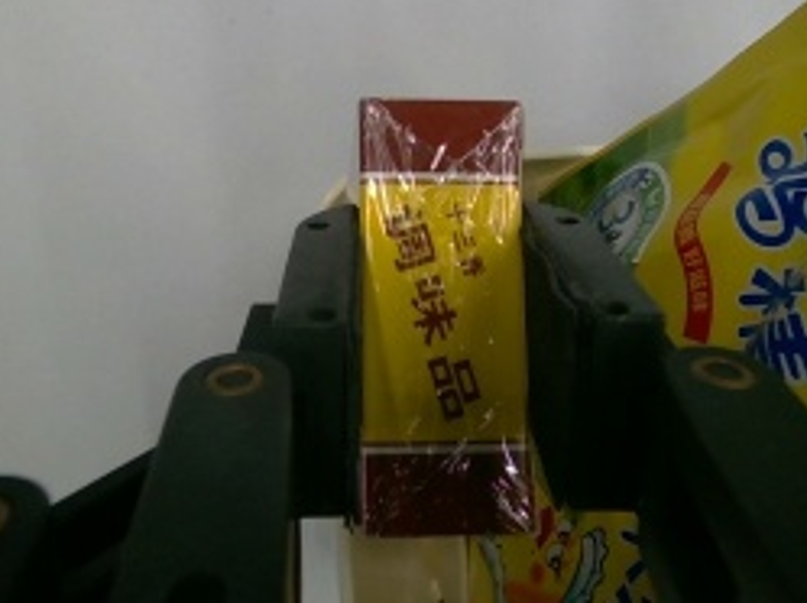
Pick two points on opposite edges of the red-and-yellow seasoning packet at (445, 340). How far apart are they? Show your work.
Real size ≈ 5.9 cm
Edge pixels: (445, 102), (445, 533)
Size in the image = 533 - 102 = 431 px
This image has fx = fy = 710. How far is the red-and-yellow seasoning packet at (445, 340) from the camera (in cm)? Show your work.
Distance from the camera = focal length · real size / size in the image = 710 · 5.9 / 431 = 9.7 cm
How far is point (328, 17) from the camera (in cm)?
25.3
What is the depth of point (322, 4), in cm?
25.2
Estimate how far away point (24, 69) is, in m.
0.229
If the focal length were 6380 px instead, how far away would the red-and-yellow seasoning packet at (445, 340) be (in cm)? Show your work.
Distance from the camera = focal length · real size / size in the image = 6380 · 5.9 / 431 = 87.3 cm
